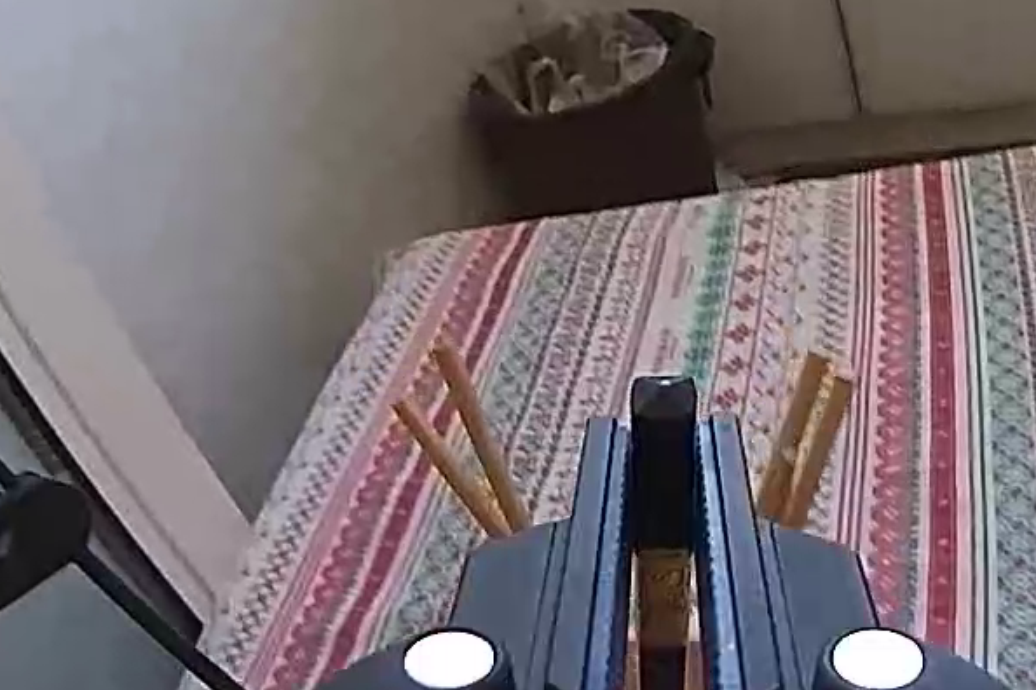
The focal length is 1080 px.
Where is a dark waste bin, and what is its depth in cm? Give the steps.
Location: (618, 150)
Opposite edges: (478, 130), (709, 95)
Span in the image = sqrt((709 - 478)**2 + (130 - 95)**2) = 234 px
Real span ~ 25.4 cm
Distance from the camera = focal length * real span / span in the image = 1080 * 25.4 / 234 = 117.2 cm
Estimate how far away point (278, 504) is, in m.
0.63
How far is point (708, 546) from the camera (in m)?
0.10
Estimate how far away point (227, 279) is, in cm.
79.9
